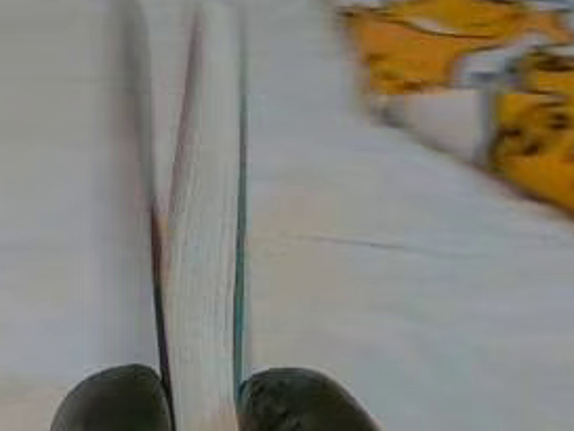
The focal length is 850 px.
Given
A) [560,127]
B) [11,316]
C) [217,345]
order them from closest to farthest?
[217,345]
[11,316]
[560,127]

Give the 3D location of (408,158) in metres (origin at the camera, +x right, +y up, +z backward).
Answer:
(0.071, 0.032, -0.545)

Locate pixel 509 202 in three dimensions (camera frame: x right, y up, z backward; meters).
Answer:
(0.117, 0.005, -0.494)

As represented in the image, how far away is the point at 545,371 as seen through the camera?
355mm

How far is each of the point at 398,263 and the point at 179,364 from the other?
0.341 metres

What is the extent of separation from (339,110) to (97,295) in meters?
0.287

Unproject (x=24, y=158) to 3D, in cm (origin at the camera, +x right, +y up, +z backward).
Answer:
(-16.3, 3.6, -52.4)

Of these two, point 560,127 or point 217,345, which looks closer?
point 217,345

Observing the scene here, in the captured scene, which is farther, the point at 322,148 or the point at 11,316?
the point at 322,148

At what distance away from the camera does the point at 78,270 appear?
1.322 feet

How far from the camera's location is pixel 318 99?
63.8 cm

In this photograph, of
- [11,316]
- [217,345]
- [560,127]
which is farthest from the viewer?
[560,127]

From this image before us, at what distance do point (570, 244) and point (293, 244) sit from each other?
136 mm

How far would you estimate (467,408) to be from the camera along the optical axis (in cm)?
33.1

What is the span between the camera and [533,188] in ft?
1.636

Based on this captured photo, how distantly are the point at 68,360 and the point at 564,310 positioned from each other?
0.217 metres

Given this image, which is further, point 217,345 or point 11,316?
point 11,316

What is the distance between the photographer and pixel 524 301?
40.2 centimetres

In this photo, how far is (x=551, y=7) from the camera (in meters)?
0.854

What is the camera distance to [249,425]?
0.266 feet

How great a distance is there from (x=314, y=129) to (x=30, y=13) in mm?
397

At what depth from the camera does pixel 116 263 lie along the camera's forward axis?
1.344 ft

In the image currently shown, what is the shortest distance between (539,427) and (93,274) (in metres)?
0.203
